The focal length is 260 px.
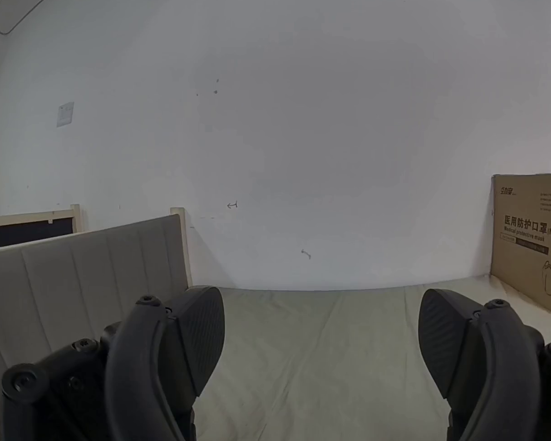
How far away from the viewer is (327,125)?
105.6 centimetres

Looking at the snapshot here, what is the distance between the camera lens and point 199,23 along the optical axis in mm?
1108

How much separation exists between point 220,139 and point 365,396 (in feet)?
3.719

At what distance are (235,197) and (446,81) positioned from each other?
3.777 ft

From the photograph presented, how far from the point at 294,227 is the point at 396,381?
0.766 metres

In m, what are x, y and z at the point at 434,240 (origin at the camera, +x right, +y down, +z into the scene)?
(0.714, 0.113, 1.029)

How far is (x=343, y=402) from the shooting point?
48.2cm

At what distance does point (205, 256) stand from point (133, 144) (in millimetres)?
729

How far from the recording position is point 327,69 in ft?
3.327

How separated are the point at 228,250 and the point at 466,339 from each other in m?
1.212

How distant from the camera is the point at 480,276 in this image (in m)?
0.977

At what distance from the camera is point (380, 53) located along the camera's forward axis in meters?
0.946

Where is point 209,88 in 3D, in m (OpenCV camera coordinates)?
(-0.347, -0.630, 1.145)

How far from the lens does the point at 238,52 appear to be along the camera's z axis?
1.088 metres

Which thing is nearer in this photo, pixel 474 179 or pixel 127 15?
pixel 474 179

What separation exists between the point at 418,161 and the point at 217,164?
0.927m

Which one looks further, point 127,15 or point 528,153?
point 127,15

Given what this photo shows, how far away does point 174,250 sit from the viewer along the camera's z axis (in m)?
1.143

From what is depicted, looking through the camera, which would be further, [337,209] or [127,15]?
[127,15]

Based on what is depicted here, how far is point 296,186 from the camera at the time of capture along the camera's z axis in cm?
112.5

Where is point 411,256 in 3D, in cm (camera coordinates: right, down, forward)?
(60.9, 18.5, 106.2)
